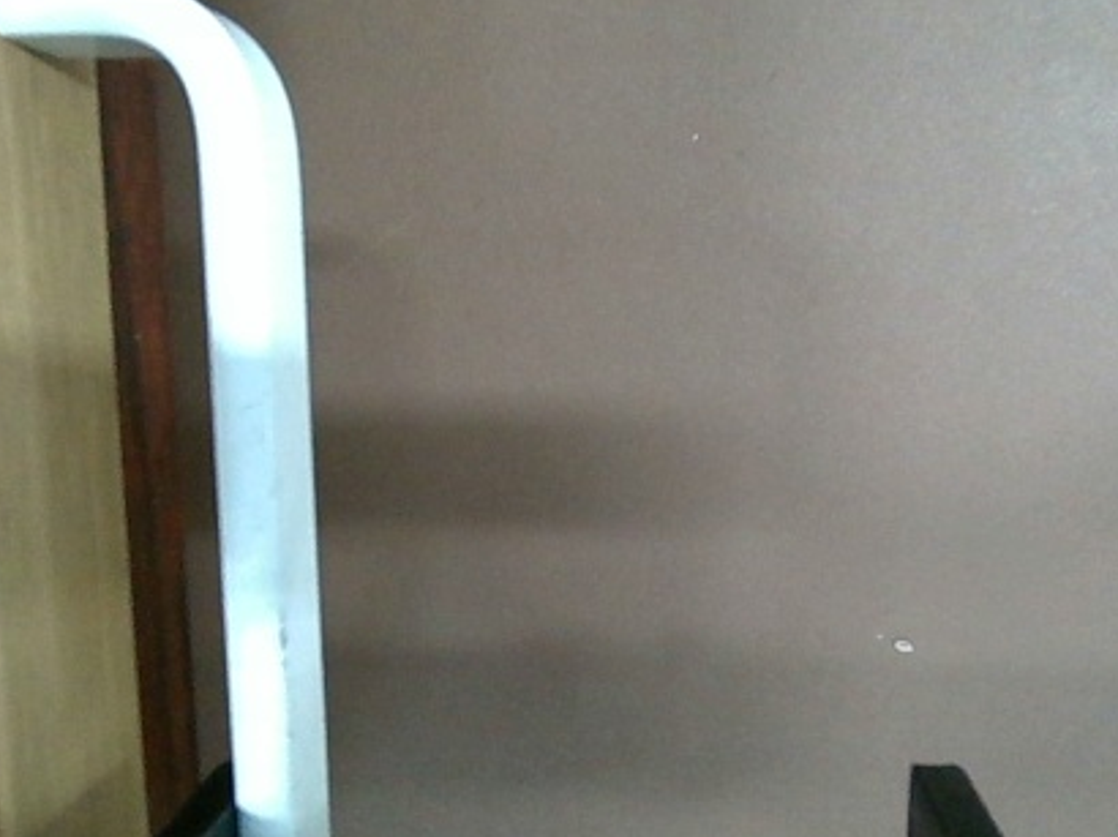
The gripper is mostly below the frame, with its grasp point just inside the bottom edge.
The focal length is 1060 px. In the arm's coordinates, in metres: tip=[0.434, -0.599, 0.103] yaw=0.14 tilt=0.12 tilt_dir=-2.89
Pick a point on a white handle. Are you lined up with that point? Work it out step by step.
White handle: pixel (83, 12)
Going straight down, the gripper lands at: (675, 612)
Error right in the picture ≈ -0.054 m
Error up in the picture ≈ 0.117 m
Picture right, in the arm's axes = (cos(yaw), sin(yaw)) = (cos(0.14), sin(0.14)) = (0.990, 0.140)
Picture up, in the arm's axes = (-sin(yaw), cos(yaw)) = (-0.140, 0.990)
Move = error right × picture right + error up × picture up = -0.054 × (0.990, 0.140) + 0.117 × (-0.140, 0.990) = (-0.070, 0.108) m
New position = tip + move = (0.434, -0.599) + (-0.070, 0.108) = (0.364, -0.491) m
Length of the move = √((-0.070)² + 0.108²) = 0.129 m
Lined up (within 0.02 m)? 0.129 ≥ 0.02, so no
